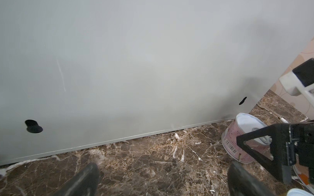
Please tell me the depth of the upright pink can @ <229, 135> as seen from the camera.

27.0 cm

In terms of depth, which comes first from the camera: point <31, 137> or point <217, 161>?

Point <31, 137>

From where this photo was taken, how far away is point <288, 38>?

21.2 cm

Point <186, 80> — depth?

19.6 cm

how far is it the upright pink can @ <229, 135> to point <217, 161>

5.8 cm

